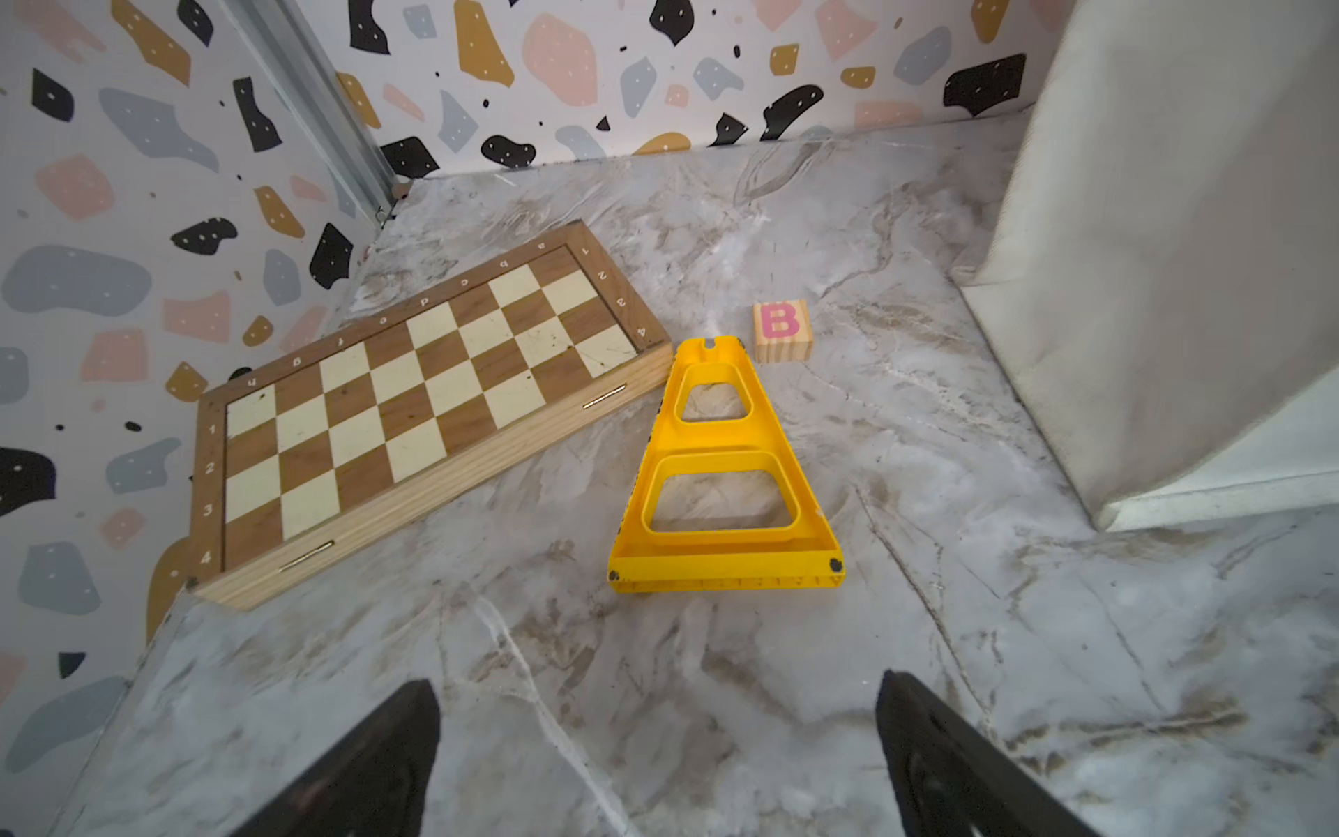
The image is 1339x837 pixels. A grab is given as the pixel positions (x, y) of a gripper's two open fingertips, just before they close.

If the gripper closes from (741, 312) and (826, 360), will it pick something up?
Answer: Yes

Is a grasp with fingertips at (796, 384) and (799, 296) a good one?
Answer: Yes

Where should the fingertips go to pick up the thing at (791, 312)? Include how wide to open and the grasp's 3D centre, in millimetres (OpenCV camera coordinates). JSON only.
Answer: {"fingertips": [[775, 292], [788, 390]], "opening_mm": 72, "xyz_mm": [68, -51, 269]}

